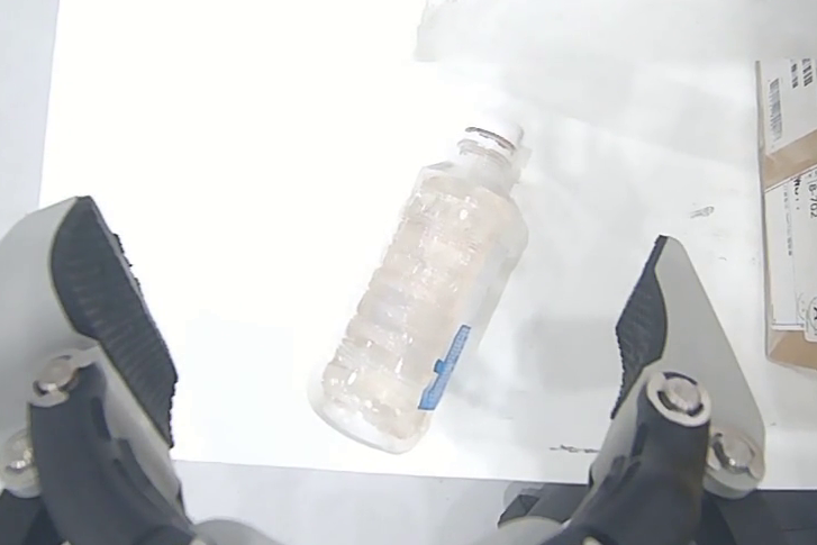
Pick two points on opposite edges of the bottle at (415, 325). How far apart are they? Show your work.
True size ≈ 17.0 cm
Edges: (359, 441), (513, 127)
Size in pixels = √((513 - 359)² + (441 - 127)²) = 350 px
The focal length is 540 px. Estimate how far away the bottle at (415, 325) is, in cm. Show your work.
Depth = focal length · true size / size in pixels = 540 · 17.0 / 350 = 26.2 cm
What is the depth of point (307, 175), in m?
0.345
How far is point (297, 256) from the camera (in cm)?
33.9
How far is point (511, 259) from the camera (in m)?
0.309
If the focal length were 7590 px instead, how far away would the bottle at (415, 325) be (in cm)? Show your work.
Depth = focal length · true size / size in pixels = 7590 · 17.0 / 350 = 368.7 cm
